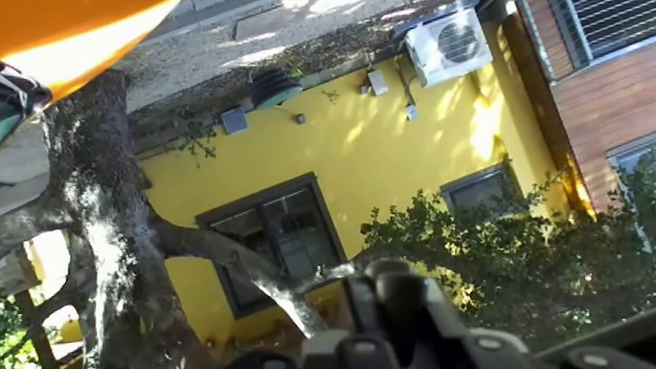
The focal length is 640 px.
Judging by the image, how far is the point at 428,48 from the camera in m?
6.634

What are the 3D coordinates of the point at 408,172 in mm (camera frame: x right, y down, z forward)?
(828, -121, 6841)

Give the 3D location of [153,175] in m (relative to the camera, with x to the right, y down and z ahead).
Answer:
(-1.860, -0.094, 6.766)

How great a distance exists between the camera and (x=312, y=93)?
6917 mm

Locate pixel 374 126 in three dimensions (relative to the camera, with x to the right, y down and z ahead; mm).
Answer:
(471, -599, 6868)

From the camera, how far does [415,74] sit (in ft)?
22.559

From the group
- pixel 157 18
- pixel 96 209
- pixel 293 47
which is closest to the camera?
pixel 157 18

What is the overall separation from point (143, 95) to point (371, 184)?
98.58 inches

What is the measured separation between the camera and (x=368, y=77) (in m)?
6.917

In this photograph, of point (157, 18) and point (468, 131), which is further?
point (468, 131)

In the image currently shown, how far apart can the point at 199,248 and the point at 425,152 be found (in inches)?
118.00

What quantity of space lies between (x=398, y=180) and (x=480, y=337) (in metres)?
6.729

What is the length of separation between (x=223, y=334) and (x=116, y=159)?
2488 mm

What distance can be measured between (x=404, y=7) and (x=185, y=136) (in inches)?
100.57

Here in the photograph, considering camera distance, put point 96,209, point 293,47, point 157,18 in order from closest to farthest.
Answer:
point 157,18 → point 96,209 → point 293,47

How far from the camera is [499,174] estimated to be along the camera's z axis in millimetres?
6876

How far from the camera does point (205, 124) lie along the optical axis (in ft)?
22.353

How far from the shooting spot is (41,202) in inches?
186.51

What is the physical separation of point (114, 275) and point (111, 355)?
59.1 centimetres

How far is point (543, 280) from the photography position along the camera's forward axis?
406.9 centimetres

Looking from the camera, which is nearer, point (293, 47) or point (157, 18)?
point (157, 18)

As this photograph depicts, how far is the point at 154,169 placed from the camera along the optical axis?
6770 millimetres
